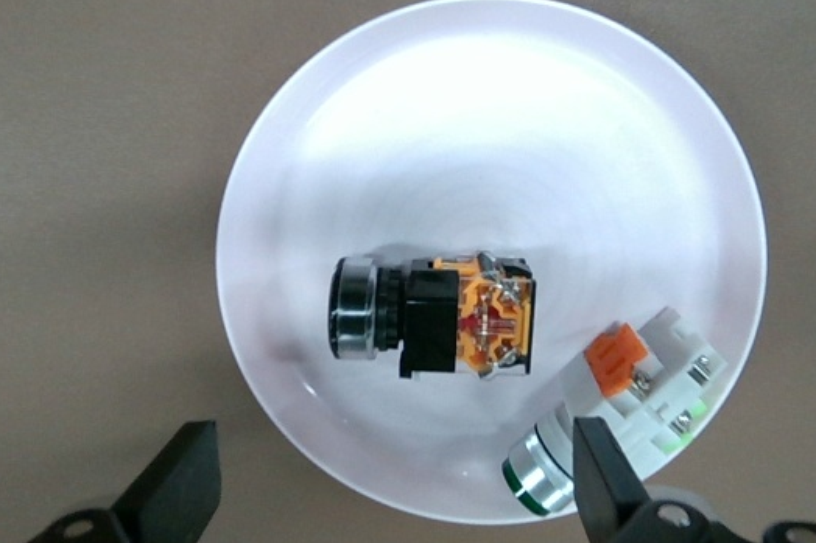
Q: What is the fingertip distance to the switch at (432, 319)?
1) 2.6 cm
2) 4.1 cm
A: 2)
Q: Tell me how the hand must move, in its own frame, to be at the plate at (494, 133).
1) right 3.2 cm; down 8.1 cm; forward 5.6 cm
2) left 3.2 cm; up 8.1 cm; forward 5.6 cm
3) left 3.2 cm; down 8.1 cm; forward 5.6 cm
4) right 3.2 cm; up 8.1 cm; forward 5.6 cm
A: 4)
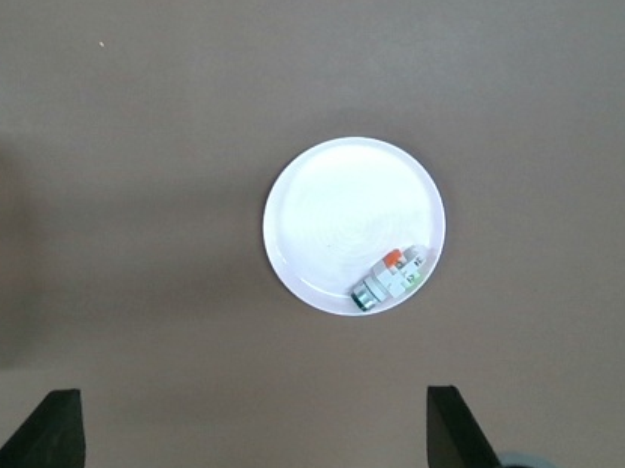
Q: What is the fingertip distance to the pink plate at (329, 214)?
1) 21.7 cm
2) 44.8 cm
3) 64.4 cm
4) 31.2 cm
A: 2)
